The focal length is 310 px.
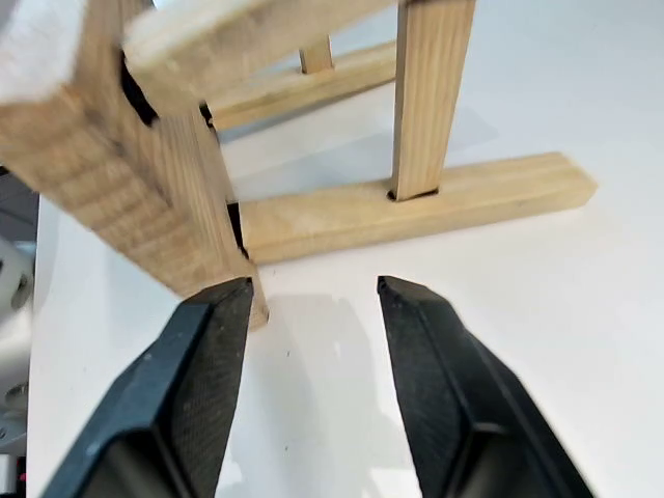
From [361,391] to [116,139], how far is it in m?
0.124

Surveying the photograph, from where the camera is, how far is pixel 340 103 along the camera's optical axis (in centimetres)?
26.6

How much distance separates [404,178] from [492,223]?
62mm

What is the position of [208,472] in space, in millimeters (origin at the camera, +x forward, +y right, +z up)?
(66, -25, -43)

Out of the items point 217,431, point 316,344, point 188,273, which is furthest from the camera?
point 316,344

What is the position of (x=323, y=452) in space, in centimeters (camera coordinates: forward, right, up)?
(12.8, -0.2, -7.6)

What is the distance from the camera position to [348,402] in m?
0.136

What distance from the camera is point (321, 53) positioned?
24.3 cm

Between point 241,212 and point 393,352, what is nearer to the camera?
point 393,352

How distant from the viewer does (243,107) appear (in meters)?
0.243

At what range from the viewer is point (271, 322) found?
0.536 feet

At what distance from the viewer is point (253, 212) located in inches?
6.90

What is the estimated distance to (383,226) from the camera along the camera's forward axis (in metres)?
0.169

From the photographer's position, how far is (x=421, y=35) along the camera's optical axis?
0.368 ft

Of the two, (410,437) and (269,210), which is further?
(269,210)

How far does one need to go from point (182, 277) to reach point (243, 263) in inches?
1.62

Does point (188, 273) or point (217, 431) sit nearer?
point (217, 431)

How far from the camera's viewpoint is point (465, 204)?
0.552ft

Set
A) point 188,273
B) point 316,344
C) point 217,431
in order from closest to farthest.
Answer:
point 217,431, point 188,273, point 316,344

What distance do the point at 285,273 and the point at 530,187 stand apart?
142mm

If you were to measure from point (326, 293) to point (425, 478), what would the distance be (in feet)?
0.354

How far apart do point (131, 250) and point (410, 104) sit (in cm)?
11.9

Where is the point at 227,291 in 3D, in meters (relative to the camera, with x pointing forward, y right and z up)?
(0.086, -0.027, -0.007)
